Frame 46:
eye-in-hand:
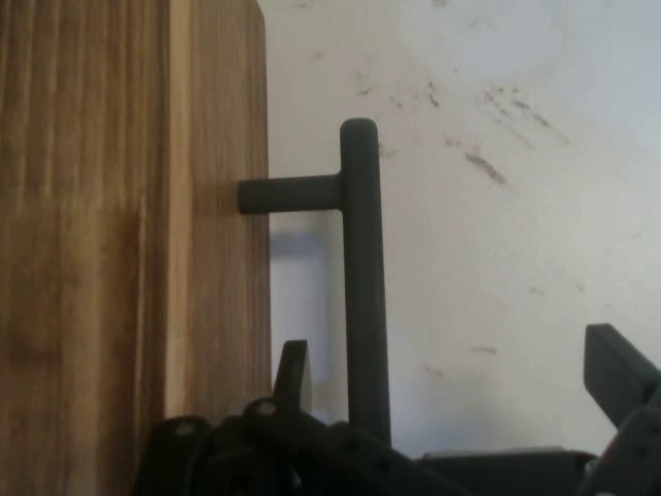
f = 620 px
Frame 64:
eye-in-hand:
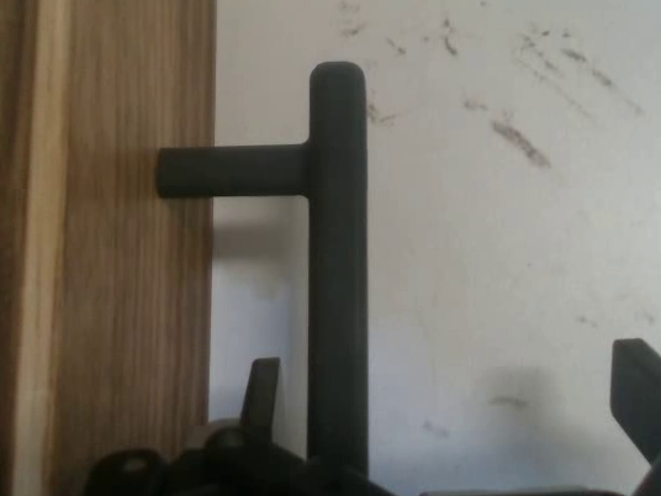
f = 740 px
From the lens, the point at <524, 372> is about 0.243 m away.
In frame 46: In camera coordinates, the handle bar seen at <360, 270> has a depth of 0.235 m.
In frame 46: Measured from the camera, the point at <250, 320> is 0.258 m away.
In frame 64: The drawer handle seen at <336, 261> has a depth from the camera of 0.186 m.
